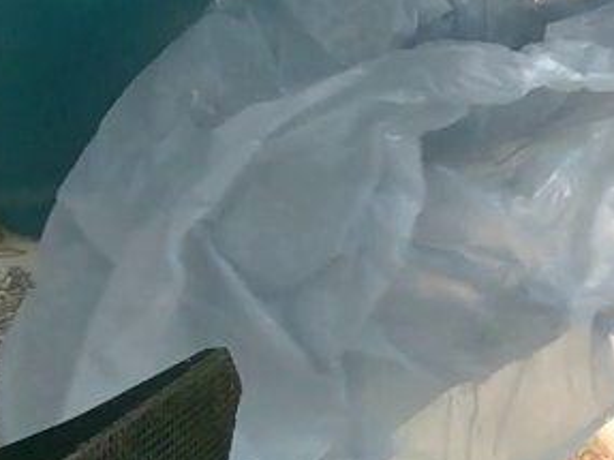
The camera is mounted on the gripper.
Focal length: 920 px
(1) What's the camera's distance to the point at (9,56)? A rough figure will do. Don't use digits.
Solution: twenty-five centimetres
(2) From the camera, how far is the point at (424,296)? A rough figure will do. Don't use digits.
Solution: eighteen centimetres
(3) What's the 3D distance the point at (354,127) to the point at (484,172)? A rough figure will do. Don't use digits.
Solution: three centimetres
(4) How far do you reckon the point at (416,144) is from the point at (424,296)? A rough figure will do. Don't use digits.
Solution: three centimetres
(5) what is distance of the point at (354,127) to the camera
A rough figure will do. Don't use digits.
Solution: eighteen centimetres
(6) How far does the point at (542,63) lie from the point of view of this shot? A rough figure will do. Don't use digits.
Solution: sixteen centimetres
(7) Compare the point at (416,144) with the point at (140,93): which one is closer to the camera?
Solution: the point at (416,144)
